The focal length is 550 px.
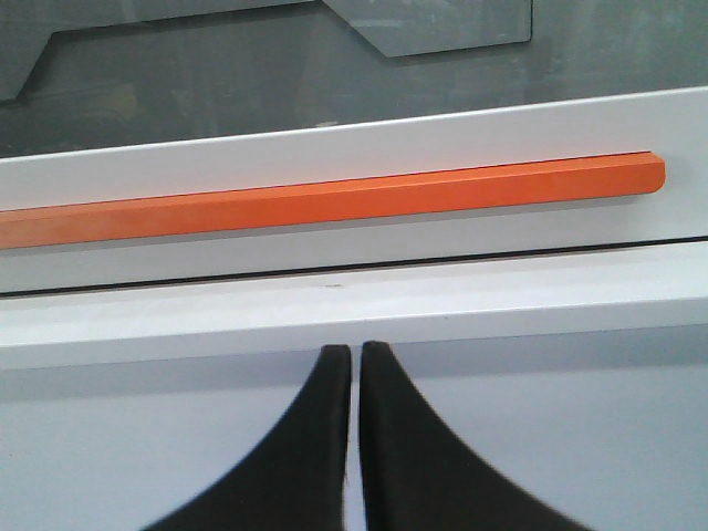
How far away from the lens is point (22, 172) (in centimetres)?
38.3

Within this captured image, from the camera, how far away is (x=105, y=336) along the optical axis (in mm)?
366

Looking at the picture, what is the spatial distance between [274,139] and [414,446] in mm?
317

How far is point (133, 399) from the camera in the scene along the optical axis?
38.6 centimetres

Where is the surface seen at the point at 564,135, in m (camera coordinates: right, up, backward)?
(0.135, 0.074, -0.360)

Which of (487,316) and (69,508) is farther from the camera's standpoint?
(69,508)

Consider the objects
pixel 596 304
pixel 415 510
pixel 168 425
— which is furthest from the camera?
pixel 168 425

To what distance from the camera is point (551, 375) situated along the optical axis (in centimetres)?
36.7

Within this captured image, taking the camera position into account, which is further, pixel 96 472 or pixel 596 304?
pixel 96 472

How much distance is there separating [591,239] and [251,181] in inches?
9.56

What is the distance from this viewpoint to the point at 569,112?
35.4cm

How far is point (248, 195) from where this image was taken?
374mm

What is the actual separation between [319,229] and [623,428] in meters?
0.252

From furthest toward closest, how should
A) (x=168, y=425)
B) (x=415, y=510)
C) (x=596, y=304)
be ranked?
(x=168, y=425) → (x=596, y=304) → (x=415, y=510)

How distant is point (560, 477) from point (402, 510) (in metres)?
0.379

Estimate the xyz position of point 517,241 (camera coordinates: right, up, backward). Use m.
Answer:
(0.114, 0.004, -0.393)

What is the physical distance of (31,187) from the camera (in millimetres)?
387

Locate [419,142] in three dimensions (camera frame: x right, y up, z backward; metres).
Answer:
(0.041, 0.071, -0.368)

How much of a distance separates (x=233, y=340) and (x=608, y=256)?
266mm

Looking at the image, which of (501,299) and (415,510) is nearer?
(415,510)

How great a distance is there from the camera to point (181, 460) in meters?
0.404

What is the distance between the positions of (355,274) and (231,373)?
4.34 inches

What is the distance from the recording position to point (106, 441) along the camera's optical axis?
40.1 centimetres
